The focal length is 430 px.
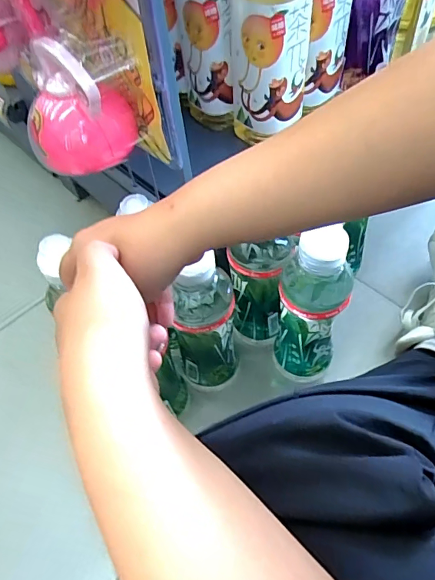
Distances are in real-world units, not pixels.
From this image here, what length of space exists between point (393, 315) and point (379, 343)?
1.90 inches

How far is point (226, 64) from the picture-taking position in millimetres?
482

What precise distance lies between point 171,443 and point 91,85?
0.817 feet

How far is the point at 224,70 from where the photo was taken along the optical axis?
487mm

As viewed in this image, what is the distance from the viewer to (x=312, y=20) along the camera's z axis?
17.61 inches

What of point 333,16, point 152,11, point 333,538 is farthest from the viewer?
point 333,16

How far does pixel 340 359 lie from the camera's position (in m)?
0.517

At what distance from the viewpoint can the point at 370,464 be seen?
227 mm

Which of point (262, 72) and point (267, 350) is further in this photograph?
point (267, 350)

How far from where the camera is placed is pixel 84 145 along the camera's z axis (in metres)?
0.346

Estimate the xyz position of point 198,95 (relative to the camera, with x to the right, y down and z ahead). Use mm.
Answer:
(-23, -239, 526)

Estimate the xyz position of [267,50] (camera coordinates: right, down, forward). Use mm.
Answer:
(50, -238, 426)

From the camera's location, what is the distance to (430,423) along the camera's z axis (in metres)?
0.308

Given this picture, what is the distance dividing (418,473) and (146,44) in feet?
1.037

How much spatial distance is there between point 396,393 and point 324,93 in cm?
37.7

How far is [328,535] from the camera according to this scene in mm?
205

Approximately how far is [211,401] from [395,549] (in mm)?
332

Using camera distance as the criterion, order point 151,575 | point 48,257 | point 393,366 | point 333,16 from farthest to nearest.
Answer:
1. point 333,16
2. point 393,366
3. point 48,257
4. point 151,575

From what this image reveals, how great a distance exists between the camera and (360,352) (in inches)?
20.50

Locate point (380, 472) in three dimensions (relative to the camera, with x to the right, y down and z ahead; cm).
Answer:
(8.4, 9.5, 22.2)

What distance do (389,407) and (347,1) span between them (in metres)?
0.416

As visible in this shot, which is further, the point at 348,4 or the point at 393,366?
the point at 348,4

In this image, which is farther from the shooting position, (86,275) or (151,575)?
(86,275)
